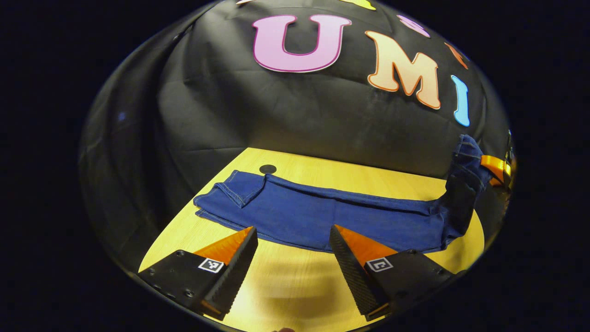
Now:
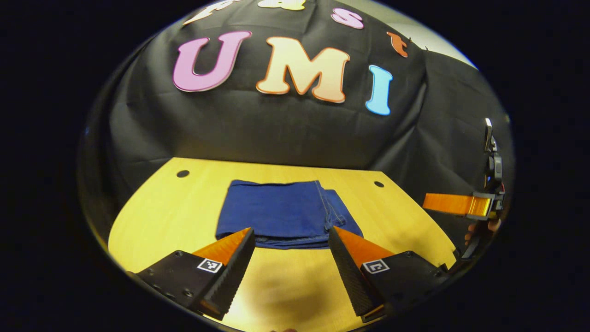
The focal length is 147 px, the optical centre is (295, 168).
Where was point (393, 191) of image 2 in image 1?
hidden
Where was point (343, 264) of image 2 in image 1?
on the gripper
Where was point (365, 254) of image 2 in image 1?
on the gripper
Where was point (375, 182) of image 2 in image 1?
hidden
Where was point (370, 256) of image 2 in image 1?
on the gripper
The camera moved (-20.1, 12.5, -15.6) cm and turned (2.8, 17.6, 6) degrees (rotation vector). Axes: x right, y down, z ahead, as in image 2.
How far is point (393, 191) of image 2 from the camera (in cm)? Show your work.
Same point in image 1: hidden, so can't triangulate
Estimated depth ≈ 54.9 cm
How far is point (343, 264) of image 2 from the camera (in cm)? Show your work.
Same point in image 1: it moves with the camera, so can't triangulate
Estimated depth ≈ 8.7 cm
